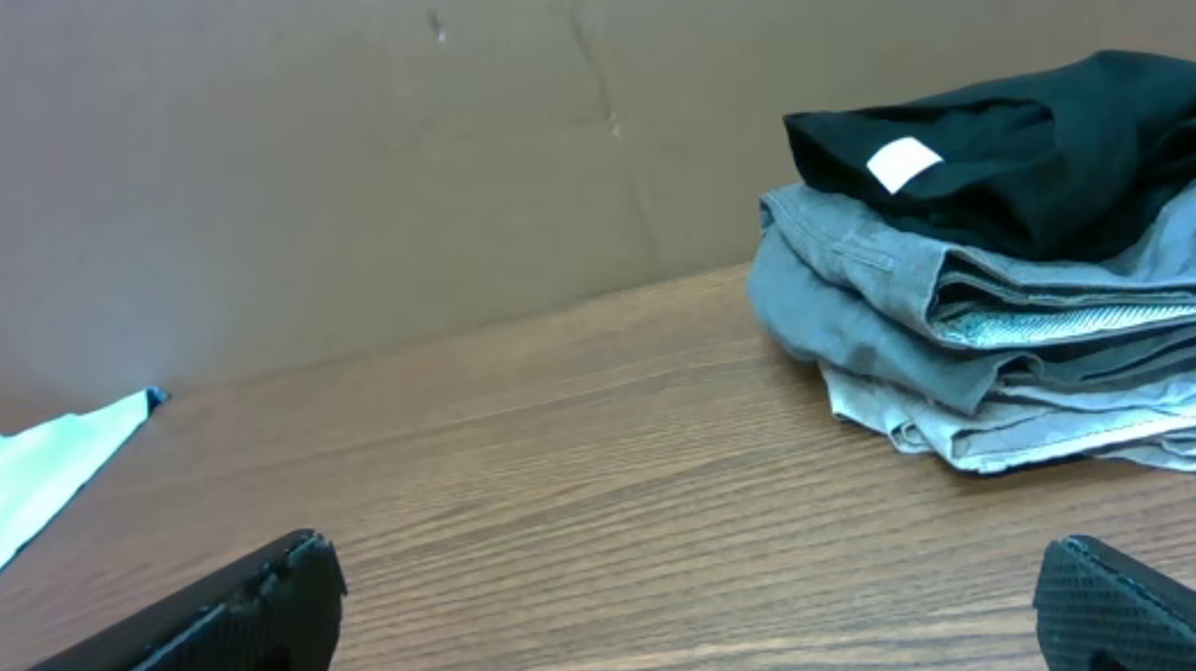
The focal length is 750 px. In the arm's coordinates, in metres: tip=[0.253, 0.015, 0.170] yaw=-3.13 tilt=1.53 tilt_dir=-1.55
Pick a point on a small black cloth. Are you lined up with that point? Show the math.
Small black cloth: pixel (1075, 143)
Where the gripper would land, going straight down: below the picture
Offset right in the picture ≈ 0.167 m
Offset up in the picture ≈ 0.274 m
Picture right, in the arm's axes = (cos(yaw), sin(yaw)) = (cos(-3.13), sin(-3.13)) = (-1.000, -0.012)
Picture up, in the arm's axes = (-sin(yaw), cos(yaw)) = (0.012, -1.000)
Move = offset right × picture right + offset up × picture up = 0.167 × (-1.000, -0.012) + 0.274 × (0.012, -1.000) = (-0.164, -0.276) m
Target = tip + move = (0.253, 0.015) + (-0.164, -0.276) = (0.089, -0.261) m
Length of the move = √((-0.164)² + (-0.276)²) = 0.321 m
Lined up (within 0.02 m)? 0.321 ≥ 0.02, so no
